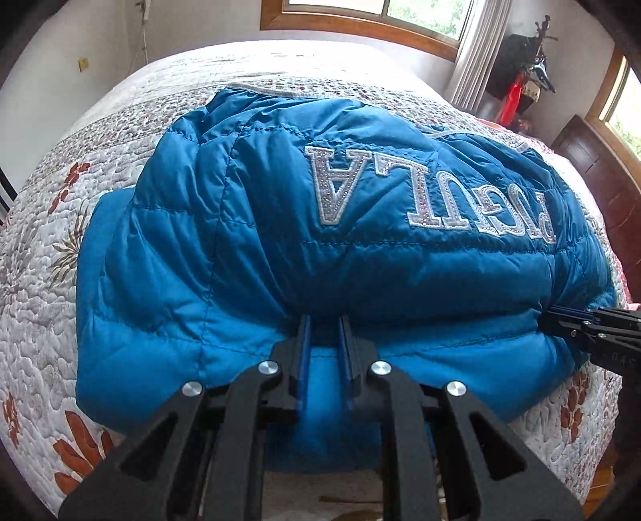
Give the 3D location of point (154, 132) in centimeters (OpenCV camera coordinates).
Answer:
(-22.6, -17.8, 24.0)

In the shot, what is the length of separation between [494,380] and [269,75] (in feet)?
1.746

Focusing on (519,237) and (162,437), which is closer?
(162,437)

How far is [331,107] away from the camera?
5.79 inches

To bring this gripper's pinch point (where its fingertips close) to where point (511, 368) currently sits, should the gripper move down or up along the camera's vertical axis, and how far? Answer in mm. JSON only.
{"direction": "down", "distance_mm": 22}

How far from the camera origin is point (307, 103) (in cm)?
14.5

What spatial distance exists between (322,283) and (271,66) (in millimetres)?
542

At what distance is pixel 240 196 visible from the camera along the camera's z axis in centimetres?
11.9

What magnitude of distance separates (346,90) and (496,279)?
1.178 feet

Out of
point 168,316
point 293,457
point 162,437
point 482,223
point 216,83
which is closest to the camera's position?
point 162,437

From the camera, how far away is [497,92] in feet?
4.234

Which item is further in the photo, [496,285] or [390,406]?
[496,285]

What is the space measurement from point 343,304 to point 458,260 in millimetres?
62

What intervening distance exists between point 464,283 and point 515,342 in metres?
0.055

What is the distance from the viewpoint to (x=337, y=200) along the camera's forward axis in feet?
0.386

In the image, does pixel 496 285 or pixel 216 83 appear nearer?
pixel 496 285

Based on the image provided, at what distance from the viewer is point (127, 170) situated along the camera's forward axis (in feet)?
0.654

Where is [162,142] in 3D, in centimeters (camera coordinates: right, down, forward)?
(-11.0, -8.3, 12.9)

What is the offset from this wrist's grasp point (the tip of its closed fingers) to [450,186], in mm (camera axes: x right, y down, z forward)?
(79, -81, 0)

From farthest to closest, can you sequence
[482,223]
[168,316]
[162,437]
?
1. [482,223]
2. [168,316]
3. [162,437]

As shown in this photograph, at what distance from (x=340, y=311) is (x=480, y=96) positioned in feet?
7.460

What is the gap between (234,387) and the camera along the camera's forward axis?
6.5 centimetres

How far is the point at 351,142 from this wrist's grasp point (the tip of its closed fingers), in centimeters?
11.0

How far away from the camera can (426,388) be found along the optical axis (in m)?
0.070

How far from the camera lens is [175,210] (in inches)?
4.53

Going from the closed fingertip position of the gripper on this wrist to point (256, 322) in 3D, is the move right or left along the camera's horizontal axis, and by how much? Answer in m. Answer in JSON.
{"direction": "left", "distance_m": 0.031}

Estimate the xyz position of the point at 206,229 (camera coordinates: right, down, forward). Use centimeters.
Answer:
(-5.8, -1.7, 11.4)
